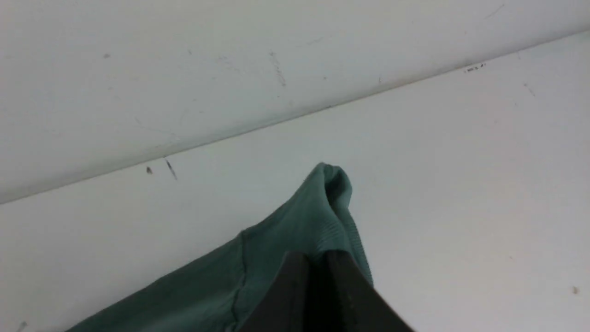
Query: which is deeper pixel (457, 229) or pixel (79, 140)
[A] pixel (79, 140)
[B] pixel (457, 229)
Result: A
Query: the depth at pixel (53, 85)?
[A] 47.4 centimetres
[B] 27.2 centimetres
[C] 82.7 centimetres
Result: B
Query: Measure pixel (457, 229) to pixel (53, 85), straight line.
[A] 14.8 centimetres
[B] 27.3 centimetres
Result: B
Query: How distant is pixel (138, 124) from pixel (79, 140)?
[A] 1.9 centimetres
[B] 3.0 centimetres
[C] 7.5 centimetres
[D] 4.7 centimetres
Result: D
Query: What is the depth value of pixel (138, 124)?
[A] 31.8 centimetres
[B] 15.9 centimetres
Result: A
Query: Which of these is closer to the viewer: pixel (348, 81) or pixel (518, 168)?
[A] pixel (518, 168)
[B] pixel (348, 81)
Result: A
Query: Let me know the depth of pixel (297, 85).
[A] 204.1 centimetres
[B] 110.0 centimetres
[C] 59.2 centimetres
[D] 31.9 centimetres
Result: D
